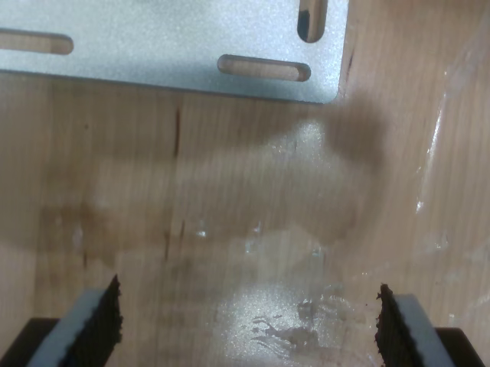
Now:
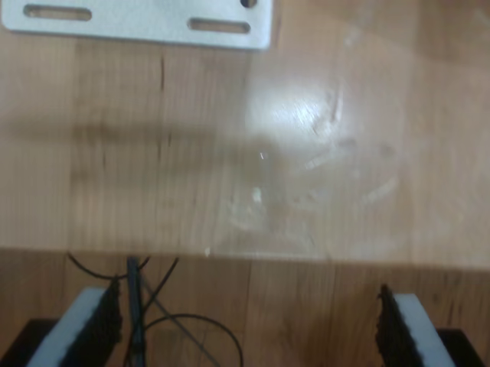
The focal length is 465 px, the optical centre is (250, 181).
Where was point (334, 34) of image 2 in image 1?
[429, 82]
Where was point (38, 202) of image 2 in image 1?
out of view
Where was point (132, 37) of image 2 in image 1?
[134, 81]
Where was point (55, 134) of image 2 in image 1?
[13, 219]
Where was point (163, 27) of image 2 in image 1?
[181, 68]
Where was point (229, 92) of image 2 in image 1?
[273, 162]
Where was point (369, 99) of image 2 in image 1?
[471, 174]
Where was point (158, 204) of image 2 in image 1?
[163, 320]
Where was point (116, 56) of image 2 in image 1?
[110, 107]
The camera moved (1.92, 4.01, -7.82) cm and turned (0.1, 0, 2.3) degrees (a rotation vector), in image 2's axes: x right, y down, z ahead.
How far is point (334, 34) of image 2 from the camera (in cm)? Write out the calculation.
Same point in image 1: (429, 82)
Lens distortion: small
With the camera's turn undone = (429, 82) rotated by (-0.1, 0, -2.3) degrees = (425, 76)
Shift in x = 425 - 334 = 91 px
Pixels from centre = 425 - 250 = 175 px
Depth = (focal length * move right - pixels from centre * move ahead) / shift = (465 * 1.92 - 175 * (-7.82)) / 91 = (892.8 - (-1368.5)) / 91 = 2261.3 / 91 = 24.8 cm
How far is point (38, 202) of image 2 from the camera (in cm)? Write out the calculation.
Same point in image 1: out of view, so can't triangulate
Estimated depth: about 24.0 cm
